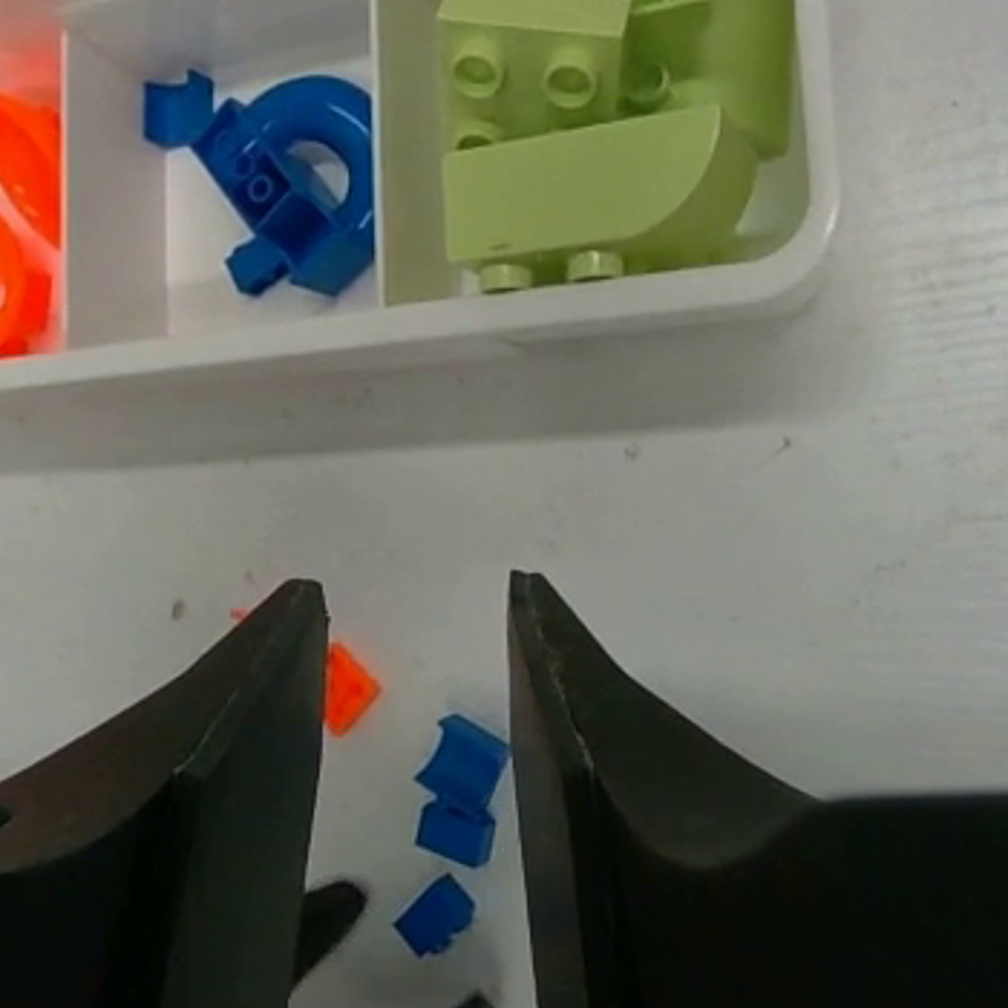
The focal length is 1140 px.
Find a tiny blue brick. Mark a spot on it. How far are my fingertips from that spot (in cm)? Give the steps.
Where the fingertips would meet: at (415, 602), depth ≈ 14.9 cm
Tiny blue brick: at (439, 914), depth ≈ 25.4 cm
Ahead = object depth − fingertip depth = 25.4 − 14.9 = 10.5 cm
Right of the fingertips ≈ 0.2 cm
Down from the fingertips ≈ 8.4 cm
Distance = √(ahead² + right² + down²) = √(10.5² + 0.2² + 8.4²) = 13.4 cm
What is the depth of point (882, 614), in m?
0.223
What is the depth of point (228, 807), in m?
0.087
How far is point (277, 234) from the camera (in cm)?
26.2
